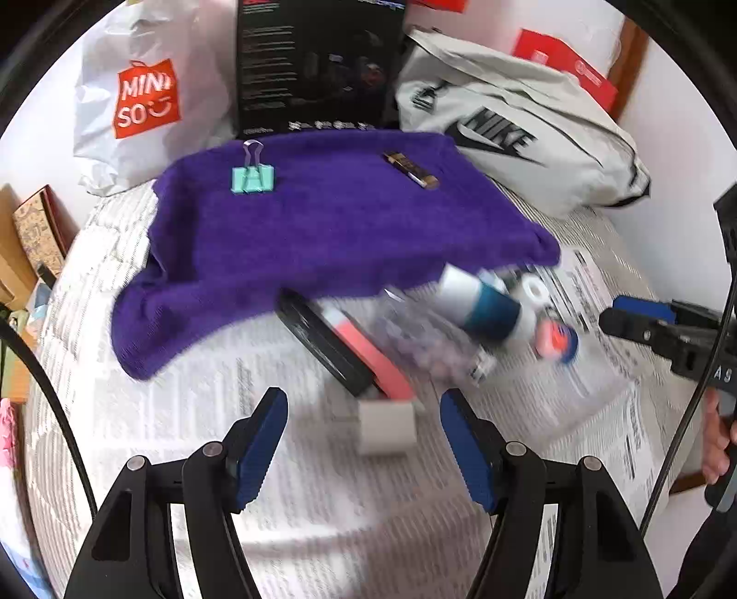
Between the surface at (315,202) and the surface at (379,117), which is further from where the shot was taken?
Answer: the surface at (379,117)
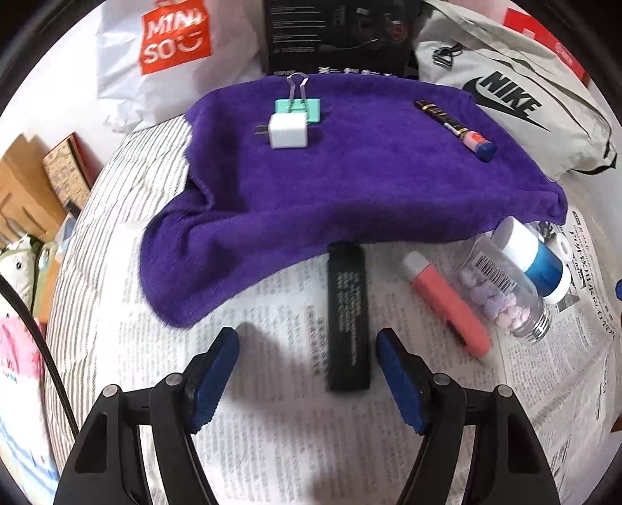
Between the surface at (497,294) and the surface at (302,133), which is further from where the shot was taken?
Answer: the surface at (302,133)
